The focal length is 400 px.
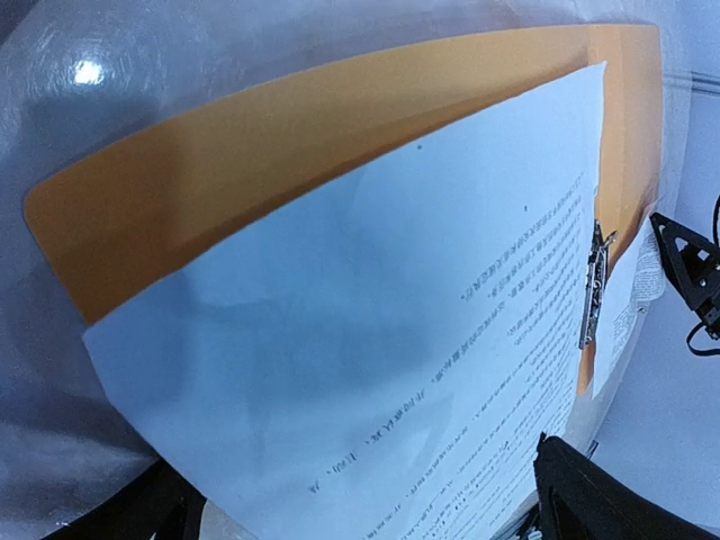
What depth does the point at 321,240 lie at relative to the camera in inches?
3.87

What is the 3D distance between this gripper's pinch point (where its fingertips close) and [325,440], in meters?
0.029

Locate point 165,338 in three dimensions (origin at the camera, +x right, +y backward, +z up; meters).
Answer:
(-0.043, -0.080, -0.015)

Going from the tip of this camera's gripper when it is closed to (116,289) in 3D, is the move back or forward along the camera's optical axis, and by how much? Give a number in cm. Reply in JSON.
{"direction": "back", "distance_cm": 2.3}

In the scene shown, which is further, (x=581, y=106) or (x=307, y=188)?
(x=581, y=106)

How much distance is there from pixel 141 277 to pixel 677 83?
2.023ft

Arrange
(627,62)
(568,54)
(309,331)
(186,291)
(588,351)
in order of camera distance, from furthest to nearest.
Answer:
(588,351) → (627,62) → (568,54) → (309,331) → (186,291)

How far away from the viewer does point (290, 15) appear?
77mm

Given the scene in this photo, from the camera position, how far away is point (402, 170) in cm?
11.0

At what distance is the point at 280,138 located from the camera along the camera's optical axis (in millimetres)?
86

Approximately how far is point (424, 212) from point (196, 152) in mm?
70

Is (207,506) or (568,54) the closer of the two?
(207,506)

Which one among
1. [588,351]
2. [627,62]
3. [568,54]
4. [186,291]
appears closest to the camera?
[186,291]

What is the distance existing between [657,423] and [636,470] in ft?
0.348

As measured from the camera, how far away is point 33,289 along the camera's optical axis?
6.0 cm

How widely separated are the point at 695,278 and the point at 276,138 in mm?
388

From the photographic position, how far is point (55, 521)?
0.070 meters

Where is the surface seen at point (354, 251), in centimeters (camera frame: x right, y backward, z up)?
(-0.2, -10.6, 0.5)

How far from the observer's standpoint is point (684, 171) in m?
0.531

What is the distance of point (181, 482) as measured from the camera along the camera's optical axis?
0.273 ft

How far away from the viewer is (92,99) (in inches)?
2.30

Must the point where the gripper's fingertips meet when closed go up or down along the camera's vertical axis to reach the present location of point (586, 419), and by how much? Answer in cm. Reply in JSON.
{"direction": "down", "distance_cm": 14.2}

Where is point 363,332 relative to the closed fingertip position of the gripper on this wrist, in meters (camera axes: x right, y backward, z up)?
(0.000, -0.022, 0.033)

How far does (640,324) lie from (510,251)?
55.8cm

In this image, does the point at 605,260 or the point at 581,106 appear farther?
the point at 605,260

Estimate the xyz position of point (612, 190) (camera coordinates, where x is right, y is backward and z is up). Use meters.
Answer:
(0.173, -0.233, 0.055)

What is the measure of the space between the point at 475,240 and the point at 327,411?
7.8cm
